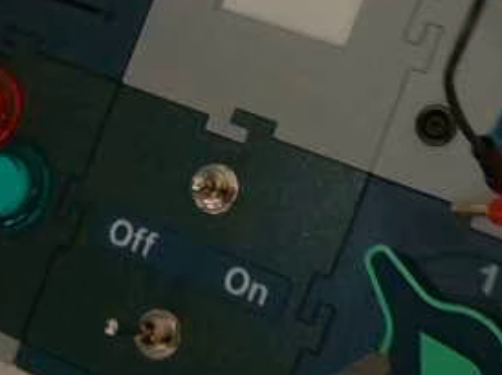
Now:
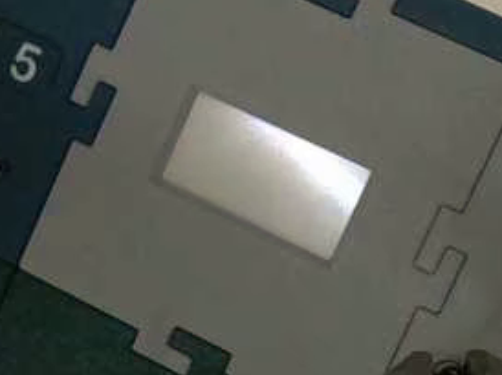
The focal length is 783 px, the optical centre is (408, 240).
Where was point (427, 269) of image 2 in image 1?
[414, 41]
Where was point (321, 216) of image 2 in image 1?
[335, 17]
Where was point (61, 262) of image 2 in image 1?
[154, 76]
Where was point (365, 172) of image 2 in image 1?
out of view
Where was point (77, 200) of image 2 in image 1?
[162, 29]
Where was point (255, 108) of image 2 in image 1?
out of view
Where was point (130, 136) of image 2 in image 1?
out of view
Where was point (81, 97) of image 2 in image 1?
out of view
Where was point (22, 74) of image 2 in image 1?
out of view
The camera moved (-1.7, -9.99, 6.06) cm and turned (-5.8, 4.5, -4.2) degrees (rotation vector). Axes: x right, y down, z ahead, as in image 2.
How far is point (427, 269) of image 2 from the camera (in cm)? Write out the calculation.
Same point in image 1: (414, 41)
Lens distortion: small
Without the rotation = (414, 41) rotated by (5.8, -4.5, 4.2) degrees = (370, -48)
Shift in y = -48 - 269 = -317 px
Pixels from centre = -48 - 240 = -288 px
Depth = (focal length · move down - pixels from centre · move ahead) / shift = (783 · (-9.99) - (-288) · 6.06) / (-317) = (-7822.17 - (-1745.28)) / (-317) = -6076.89 / (-317) = 19.2 cm
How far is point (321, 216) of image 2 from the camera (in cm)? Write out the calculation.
Same point in image 1: (335, 17)
Lens distortion: small
Without the rotation = (335, 17) rotated by (5.8, -4.5, 4.2) degrees = (289, -82)
Shift in y = -82 - 216 = -298 px
Pixels from centre = -82 - 240 = -322 px
Depth = (focal length · move down - pixels from centre · move ahead) / shift = (783 · (-9.99) - (-322) · 6.06) / (-298) = (-7822.17 - (-1951.32)) / (-298) = -5870.85 / (-298) = 19.7 cm
